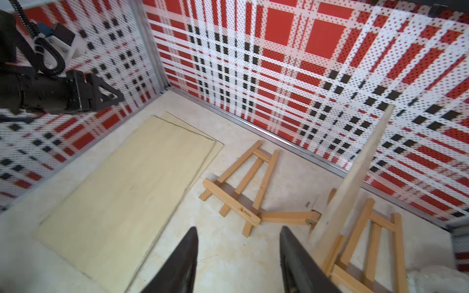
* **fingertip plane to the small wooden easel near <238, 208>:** 0.262 m
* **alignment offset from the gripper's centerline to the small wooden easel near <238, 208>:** right by 0.004 m, then down by 0.254 m
